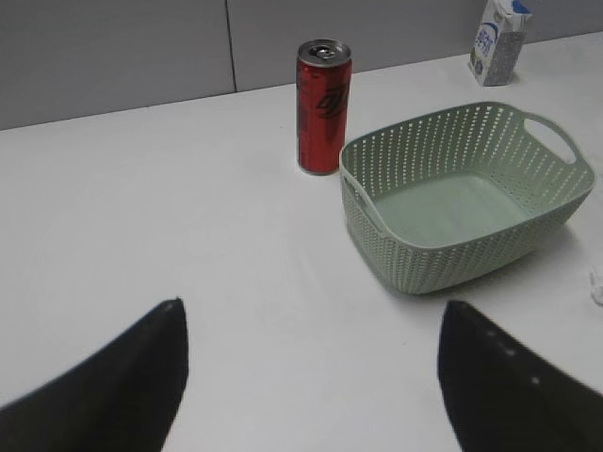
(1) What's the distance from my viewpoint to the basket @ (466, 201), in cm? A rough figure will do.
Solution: approx. 51 cm
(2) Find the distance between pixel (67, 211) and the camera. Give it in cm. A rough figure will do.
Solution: approx. 51 cm
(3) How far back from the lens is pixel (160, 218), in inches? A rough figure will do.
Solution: approx. 20 in
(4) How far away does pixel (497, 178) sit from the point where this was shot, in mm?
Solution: approx. 521 mm
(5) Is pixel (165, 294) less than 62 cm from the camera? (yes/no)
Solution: yes
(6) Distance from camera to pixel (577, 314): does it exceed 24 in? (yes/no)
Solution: no
